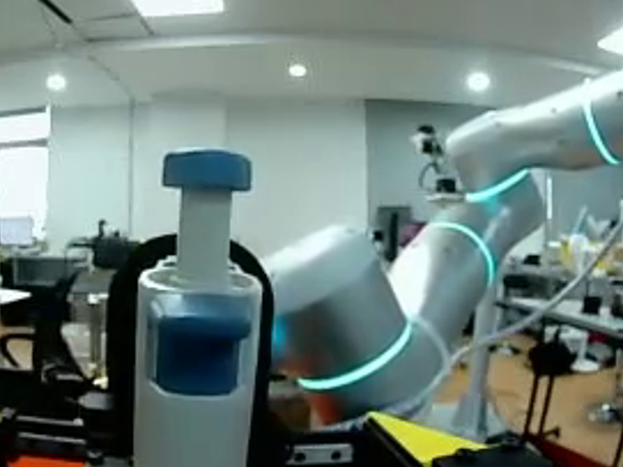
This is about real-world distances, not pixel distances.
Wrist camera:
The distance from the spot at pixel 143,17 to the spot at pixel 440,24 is 2.29 m.
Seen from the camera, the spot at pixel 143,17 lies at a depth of 3.21 m.
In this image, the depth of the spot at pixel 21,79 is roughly 3.95 m.
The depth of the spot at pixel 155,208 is 5.04 m.
